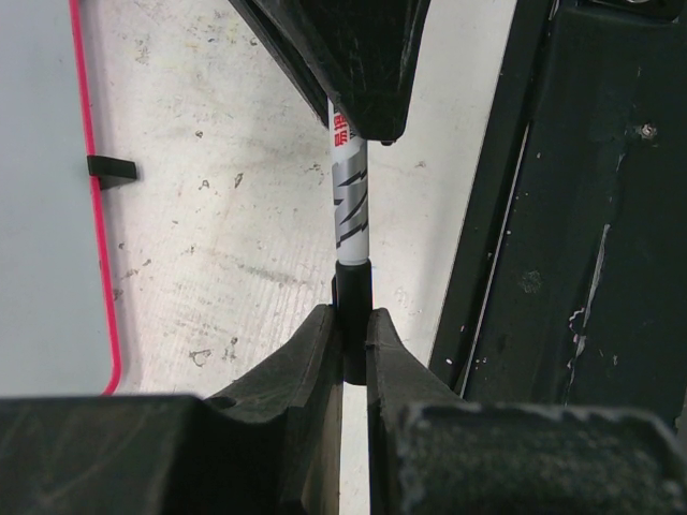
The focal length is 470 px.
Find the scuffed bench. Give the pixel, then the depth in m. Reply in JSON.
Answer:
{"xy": [240, 237], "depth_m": 0.320}

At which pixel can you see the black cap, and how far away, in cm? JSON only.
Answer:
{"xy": [352, 283], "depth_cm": 13.7}

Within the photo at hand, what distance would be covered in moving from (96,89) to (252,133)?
12.1cm

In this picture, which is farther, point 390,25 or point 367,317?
point 367,317

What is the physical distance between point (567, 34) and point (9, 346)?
398mm

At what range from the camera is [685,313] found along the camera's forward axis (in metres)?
0.285

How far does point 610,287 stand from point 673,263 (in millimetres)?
45

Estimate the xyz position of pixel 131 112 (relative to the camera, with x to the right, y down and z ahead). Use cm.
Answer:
(-15.1, -10.4, 34.0)

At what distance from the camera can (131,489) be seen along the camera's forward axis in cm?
3.1

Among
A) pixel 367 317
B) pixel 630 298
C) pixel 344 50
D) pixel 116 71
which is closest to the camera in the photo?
pixel 344 50

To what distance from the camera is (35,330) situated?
262 millimetres

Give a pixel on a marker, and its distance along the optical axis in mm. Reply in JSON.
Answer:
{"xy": [352, 209], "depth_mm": 130}

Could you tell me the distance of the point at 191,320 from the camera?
0.315 meters

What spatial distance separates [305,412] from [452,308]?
0.246m

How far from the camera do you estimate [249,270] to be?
31.7cm

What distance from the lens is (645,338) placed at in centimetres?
28.5

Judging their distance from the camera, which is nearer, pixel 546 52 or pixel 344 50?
pixel 344 50

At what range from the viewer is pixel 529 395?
0.945 feet

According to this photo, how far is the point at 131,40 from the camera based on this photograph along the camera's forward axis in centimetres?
34.8

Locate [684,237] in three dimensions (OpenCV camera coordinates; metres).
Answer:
(0.225, -0.013, 0.291)
